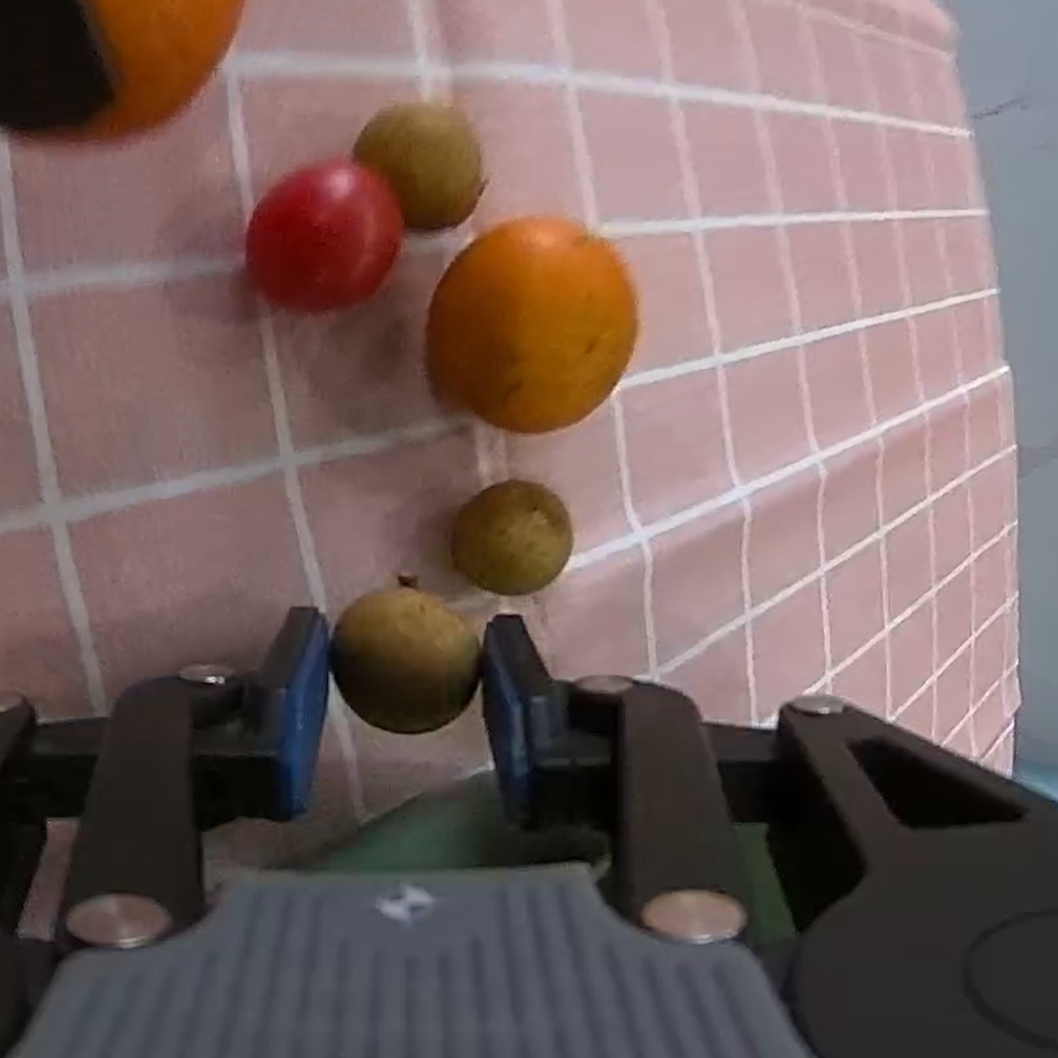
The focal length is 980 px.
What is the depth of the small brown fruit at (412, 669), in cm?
14.9
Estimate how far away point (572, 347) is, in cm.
18.2
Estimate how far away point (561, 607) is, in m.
0.221
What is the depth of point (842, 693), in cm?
30.6
